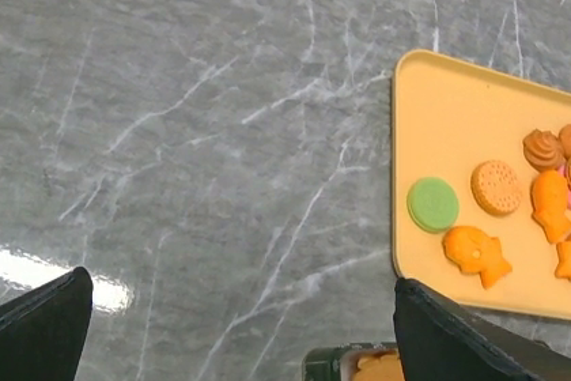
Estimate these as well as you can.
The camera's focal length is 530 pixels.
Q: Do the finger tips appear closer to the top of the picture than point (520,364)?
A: yes
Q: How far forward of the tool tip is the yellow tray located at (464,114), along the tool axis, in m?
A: approx. 0.301m
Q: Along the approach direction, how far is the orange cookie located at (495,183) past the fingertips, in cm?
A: approx. 23.6cm
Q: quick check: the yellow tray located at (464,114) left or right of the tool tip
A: right
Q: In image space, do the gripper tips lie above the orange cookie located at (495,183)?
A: no
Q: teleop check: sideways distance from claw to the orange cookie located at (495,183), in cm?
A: 20.2cm right
